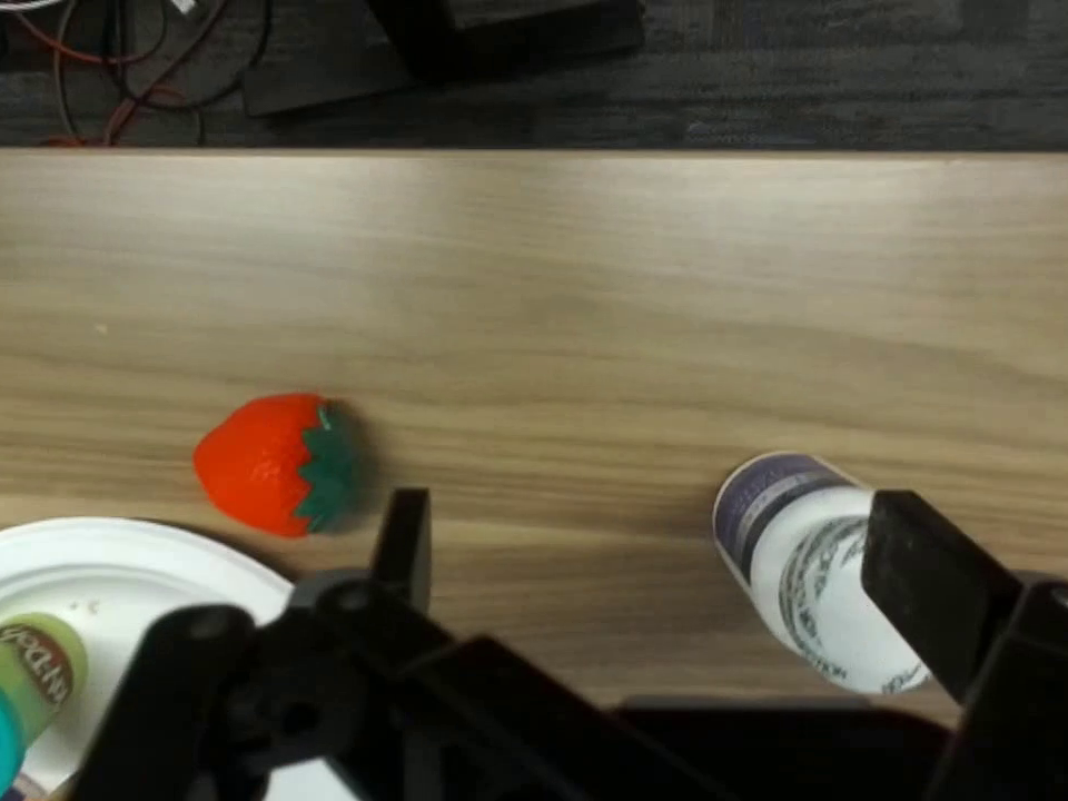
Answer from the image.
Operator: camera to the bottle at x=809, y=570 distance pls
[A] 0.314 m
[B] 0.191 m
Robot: [B] 0.191 m
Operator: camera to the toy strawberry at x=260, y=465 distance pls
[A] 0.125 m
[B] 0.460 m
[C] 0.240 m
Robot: [C] 0.240 m
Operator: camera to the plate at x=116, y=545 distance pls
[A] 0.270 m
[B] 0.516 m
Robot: [A] 0.270 m
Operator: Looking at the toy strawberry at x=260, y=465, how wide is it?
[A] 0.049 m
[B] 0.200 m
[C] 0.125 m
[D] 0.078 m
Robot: [A] 0.049 m
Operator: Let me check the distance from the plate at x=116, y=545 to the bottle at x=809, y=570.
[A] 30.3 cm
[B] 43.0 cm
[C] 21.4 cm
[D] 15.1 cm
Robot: [C] 21.4 cm
